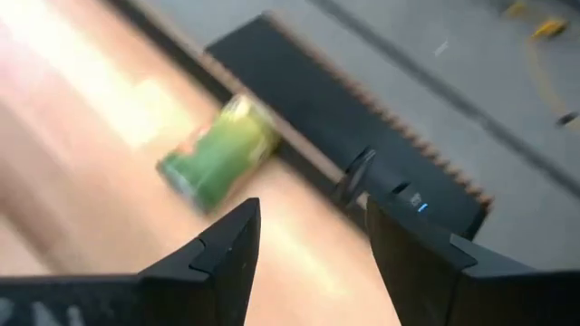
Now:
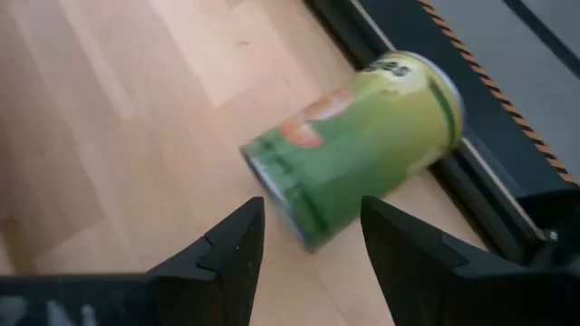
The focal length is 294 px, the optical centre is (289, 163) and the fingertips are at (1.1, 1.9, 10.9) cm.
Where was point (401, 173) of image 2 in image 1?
[246, 161]
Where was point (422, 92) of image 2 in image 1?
[245, 115]
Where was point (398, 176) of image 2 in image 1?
[245, 162]
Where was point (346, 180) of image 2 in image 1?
[220, 170]
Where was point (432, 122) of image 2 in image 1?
[252, 130]
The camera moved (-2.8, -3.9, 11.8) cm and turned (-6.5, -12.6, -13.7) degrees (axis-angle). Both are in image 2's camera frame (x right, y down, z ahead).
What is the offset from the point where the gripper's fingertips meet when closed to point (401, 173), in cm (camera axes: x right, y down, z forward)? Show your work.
In image 1: (246, 161)
Lens distortion: small
With the camera's turn undone = (246, 161) rotated by (6.5, 12.6, 13.7) degrees = (316, 125)
Parallax in x = 316 − 401 = -85 px
Pixels from centre = 316 − 289 = 27 px
Depth = (focal length × move right − pixels from centre × move ahead) / parallax = (294 × (-2.8) − 27 × 11.8) / (-85) = (-823.2 − 318.6) / (-85) = -1141.8 / (-85) = 13.4 cm
Right of the camera = (x − centre x) × depth / focal length = (401 − 289) × 13.4 / 294 = 5.1 cm
Down from the camera = (y − centre y) × depth / focal length = (173 − 163) × 13.4 / 294 = 0.5 cm
From the fingertips = (right, down, depth) − fingertips = (5.1, 0.5, 13.4) − (1.1, 1.9, 10.9) = (4.0, -1.4, 2.5) cm
If I closed now, would that point be between the fingertips? no
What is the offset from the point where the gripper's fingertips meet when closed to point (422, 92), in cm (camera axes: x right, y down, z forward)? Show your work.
In image 1: (245, 115)
Lens distortion: small
With the camera's turn undone = (245, 115) rotated by (6.5, 12.6, 13.7) degrees = (326, 79)
Parallax in x = 326 − 422 = -96 px
Pixels from centre = 326 − 289 = 37 px
Depth = (focal length × move right − pixels from centre × move ahead) / parallax = (294 × (-2.8) − 37 × 11.8) / (-96) = (-823.2 − 436.6) / (-96) = -1259.8 / (-96) = 13.1 cm
Right of the camera = (x − centre x) × depth / focal length = (422 − 289) × 13.1 / 294 = 5.9 cm
Down from the camera = (y − centre y) × depth / focal length = (92 − 163) × 13.1 / 294 = -3.2 cm
From the fingertips = (right, down, depth) − fingertips = (5.9, -3.2, 13.1) − (1.1, 1.9, 10.9) = (4.8, -5.1, 2.2) cm
If I closed now, would that point be between the fingertips? no
